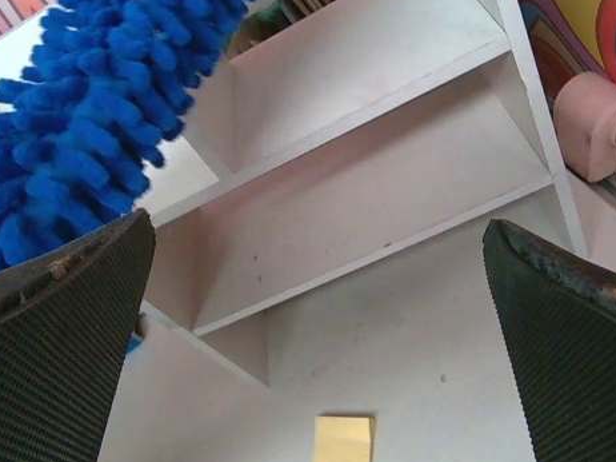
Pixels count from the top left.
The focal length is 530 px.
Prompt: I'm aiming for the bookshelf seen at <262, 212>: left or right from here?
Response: The answer is left.

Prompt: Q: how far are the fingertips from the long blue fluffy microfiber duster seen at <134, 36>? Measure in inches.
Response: Looks like 4.2 inches.

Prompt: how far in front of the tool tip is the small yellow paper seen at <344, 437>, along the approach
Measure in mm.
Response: Approx. 25 millimeters.

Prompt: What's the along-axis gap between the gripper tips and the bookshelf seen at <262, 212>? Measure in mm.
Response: About 199 millimeters.

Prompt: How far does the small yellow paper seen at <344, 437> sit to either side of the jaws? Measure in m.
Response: Should be 0.019 meters right.

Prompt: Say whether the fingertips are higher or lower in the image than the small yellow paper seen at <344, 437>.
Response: The fingertips are higher in the image.

